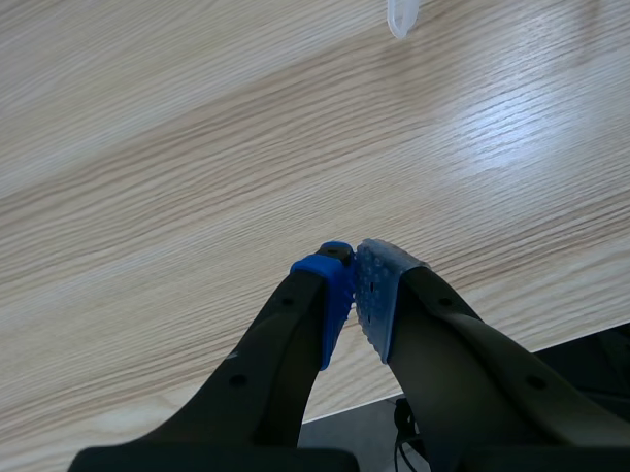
> Pick the nearer of the surface at [227, 392] and the surface at [103, 402].
surface at [227, 392]
> What depth does the camera see the surface at [258, 340] at in centimeters? Just the number.
7.8
> Please estimate how far the surface at [443, 209] lies from the surface at [377, 179]. (Unit: centimeters) Just the number.
3.8
> Say the depth of the surface at [202, 331]. (Unit: centimeters) Just the number.
22.2
> For this image, determine the depth of the surface at [377, 179]. (Unit: centimeters) Just the number.
21.8
